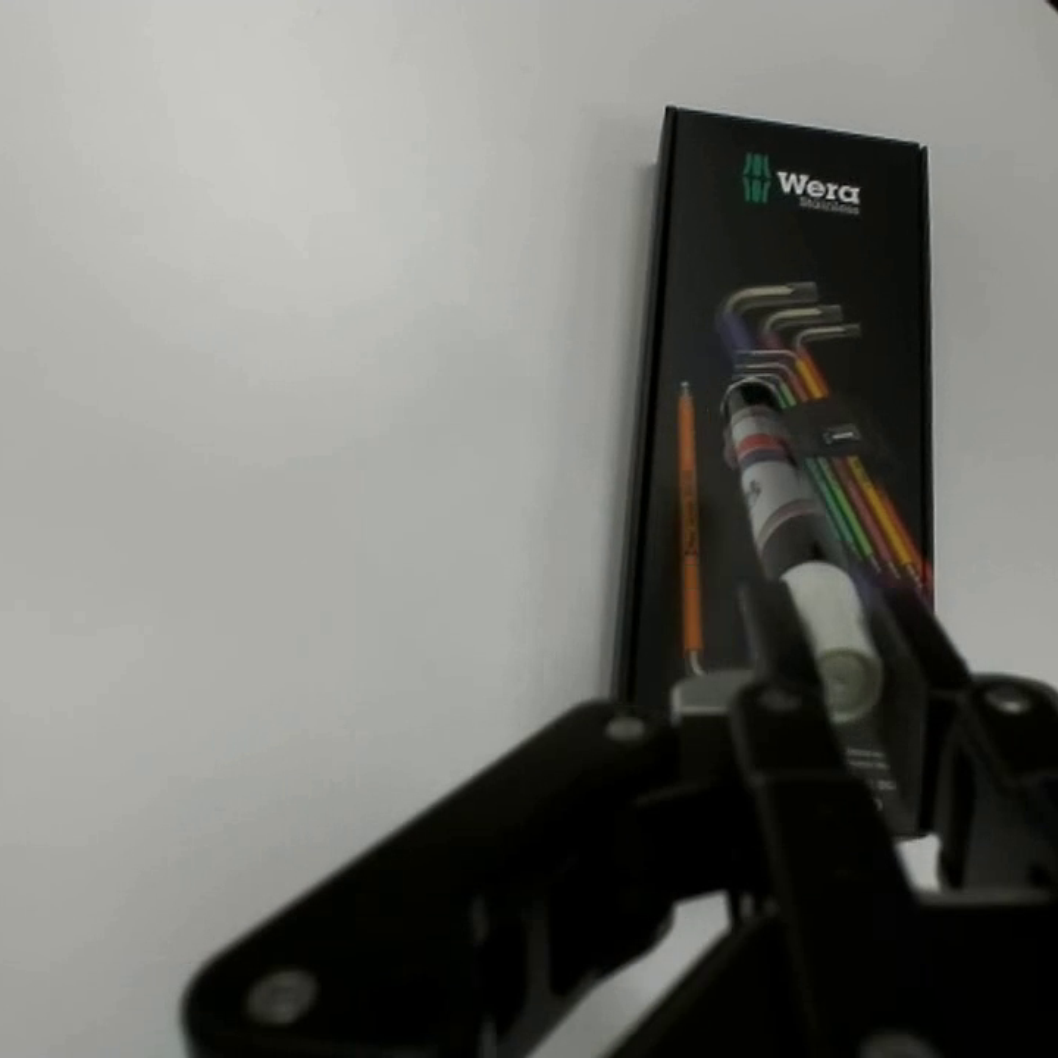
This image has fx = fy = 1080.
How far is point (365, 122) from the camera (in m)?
0.397
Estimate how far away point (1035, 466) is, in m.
0.394
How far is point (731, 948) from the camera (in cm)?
9.2
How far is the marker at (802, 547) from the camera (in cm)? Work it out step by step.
Actual size ≈ 1.3 cm
Edges: (763, 564), (829, 536)
Apparent size = √((829 - 763)² + (564 - 536)²) = 72 px
Distance from the camera = focal length · actual size / apparent size = 1080 · 1.3 / 72 = 19.5 cm
